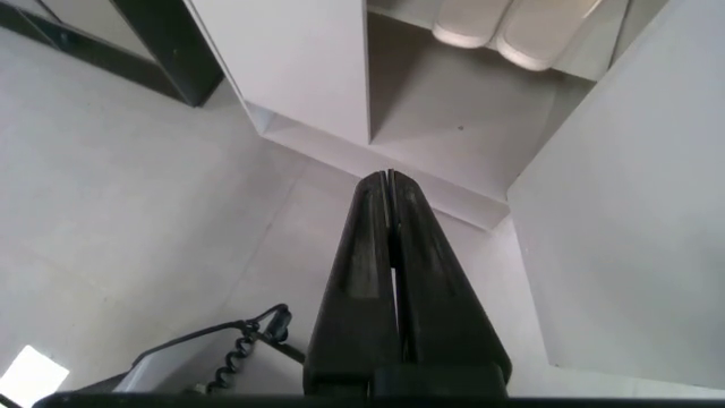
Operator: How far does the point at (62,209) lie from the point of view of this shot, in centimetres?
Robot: Looks like 85.1 centimetres.
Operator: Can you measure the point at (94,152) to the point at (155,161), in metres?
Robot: About 0.171 metres apart.
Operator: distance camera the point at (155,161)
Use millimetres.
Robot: The depth is 865 millimetres.
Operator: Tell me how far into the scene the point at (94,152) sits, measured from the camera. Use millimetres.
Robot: Roughly 893 millimetres.
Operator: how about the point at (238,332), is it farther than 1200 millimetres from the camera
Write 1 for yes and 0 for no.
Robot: 0
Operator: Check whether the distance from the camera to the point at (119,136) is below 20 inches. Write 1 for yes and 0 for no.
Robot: 0
